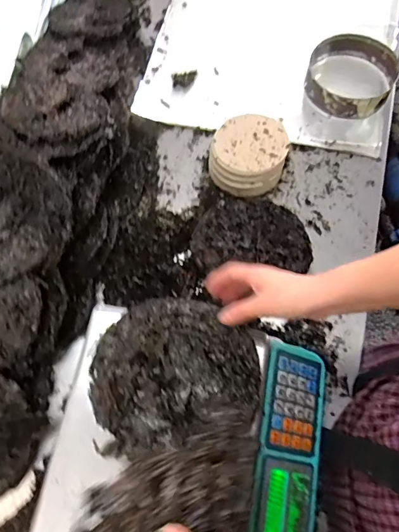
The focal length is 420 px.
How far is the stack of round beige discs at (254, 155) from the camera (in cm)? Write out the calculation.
Endpoints: (248, 114), (248, 197)
True span ≈ 16.1 cm
Span in pixels = 197 - 114 = 83 px
Depth = focal length × true span / span in pixels = 420 × 16.1 / 83 = 81.5 cm
